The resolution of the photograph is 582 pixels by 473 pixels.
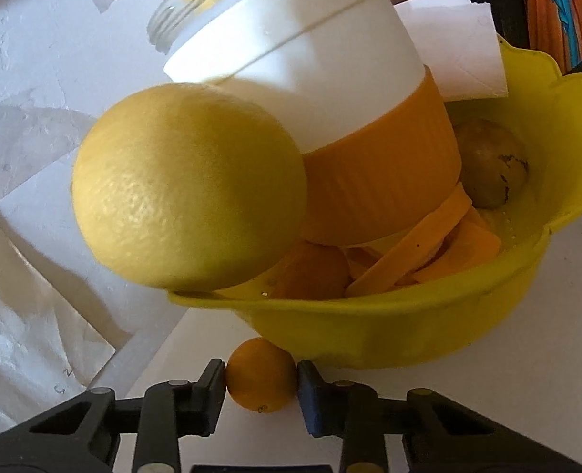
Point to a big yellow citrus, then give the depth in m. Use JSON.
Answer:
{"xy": [188, 189], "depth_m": 0.067}

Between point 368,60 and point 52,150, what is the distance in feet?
0.504

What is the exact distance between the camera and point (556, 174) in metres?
0.121

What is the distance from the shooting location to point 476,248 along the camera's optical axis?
0.124 metres

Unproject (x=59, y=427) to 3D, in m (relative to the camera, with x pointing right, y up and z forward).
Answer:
(-0.053, -0.043, 0.060)

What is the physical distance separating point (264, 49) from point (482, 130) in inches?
4.69

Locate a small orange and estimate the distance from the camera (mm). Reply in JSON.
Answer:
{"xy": [261, 374], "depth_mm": 130}

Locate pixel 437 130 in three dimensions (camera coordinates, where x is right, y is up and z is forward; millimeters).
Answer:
(50, 37, 110)

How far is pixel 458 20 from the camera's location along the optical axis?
124 millimetres

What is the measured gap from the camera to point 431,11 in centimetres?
13.1

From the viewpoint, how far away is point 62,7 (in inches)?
5.30

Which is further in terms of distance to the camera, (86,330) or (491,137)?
(86,330)

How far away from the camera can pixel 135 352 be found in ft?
0.647

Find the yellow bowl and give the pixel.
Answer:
(423,331)

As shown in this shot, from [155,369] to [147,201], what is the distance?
16.8 cm

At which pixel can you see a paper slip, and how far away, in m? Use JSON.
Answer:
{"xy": [462, 41], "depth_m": 0.125}

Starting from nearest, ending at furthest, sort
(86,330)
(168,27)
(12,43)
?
1. (168,27)
2. (12,43)
3. (86,330)

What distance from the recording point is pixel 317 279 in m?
0.125

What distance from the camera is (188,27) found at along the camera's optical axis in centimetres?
8.7

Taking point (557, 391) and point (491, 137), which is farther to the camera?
point (491, 137)

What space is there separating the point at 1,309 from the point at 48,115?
0.101 meters
